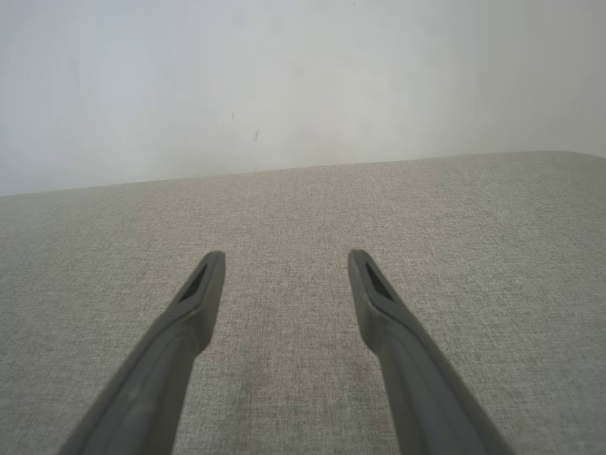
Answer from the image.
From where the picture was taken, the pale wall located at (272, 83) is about 17.7 in away.
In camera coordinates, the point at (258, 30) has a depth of 16.2 in.
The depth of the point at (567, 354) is 5.6 in.
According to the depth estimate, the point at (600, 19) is 15.1 in from the camera.
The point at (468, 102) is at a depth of 17.9 in.
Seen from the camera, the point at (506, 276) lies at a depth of 7.2 in.
